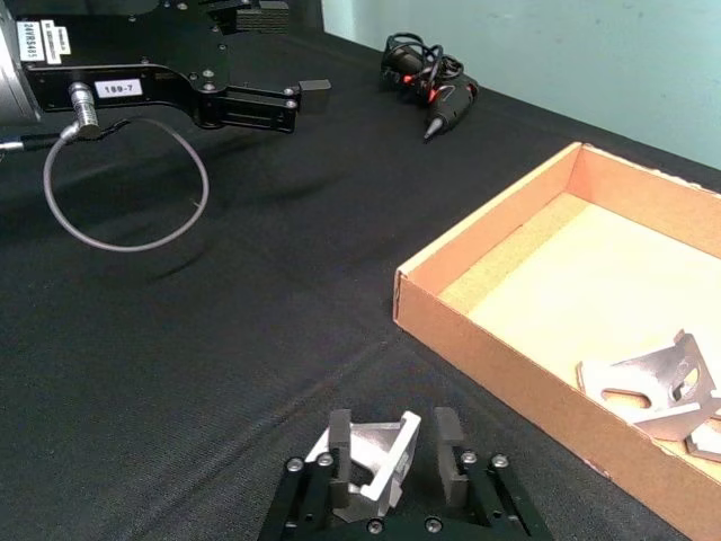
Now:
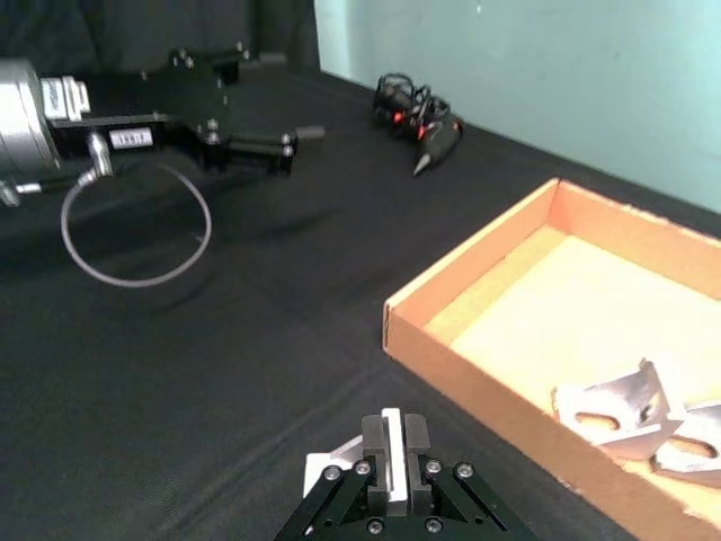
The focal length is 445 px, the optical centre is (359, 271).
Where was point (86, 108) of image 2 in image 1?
[66, 51]
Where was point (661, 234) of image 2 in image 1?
[693, 201]
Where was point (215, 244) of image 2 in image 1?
[213, 209]
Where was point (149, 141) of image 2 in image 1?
[138, 91]
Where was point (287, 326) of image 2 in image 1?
[290, 295]
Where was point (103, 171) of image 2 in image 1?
[86, 122]
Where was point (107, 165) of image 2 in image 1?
[92, 115]
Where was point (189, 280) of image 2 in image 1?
[186, 247]
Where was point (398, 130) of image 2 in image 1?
[407, 93]
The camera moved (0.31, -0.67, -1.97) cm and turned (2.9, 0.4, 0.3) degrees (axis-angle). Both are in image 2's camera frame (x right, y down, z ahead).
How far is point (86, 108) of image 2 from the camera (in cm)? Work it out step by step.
Same point in image 1: (66, 51)
Lens distortion: small
Corrected for the turn = (66, 51) rotated by (-2.9, -0.4, -0.3) degrees = (67, 79)
Parallax in y = 79 - 108 = -29 px
Pixels from centre = 79 - 271 = -192 px
Depth = (focal length · move down - pixels from centre · move ahead) / parallax = (445 · (-0.67) - (-192) · (-1.97)) / (-29) = (-298.15 - 378.24) / (-29) = -676.39 / (-29) = 23.3 cm
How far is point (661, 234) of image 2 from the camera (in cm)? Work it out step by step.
Same point in image 1: (693, 201)
Lens distortion: small
Corrected for the turn = (693, 201) rotated by (-2.9, -0.4, -0.3) degrees = (686, 223)
Parallax in x = 686 - 661 = 25 px
Pixels from centre = 686 - 359 = 327 px
Depth = (focal length · move right - pixels from centre · move ahead) / parallax = (445 · 0.31 - 327 · (-1.97)) / 25 = (137.95 - (-644.19)) / 25 = 782.14 / 25 = 31.3 cm
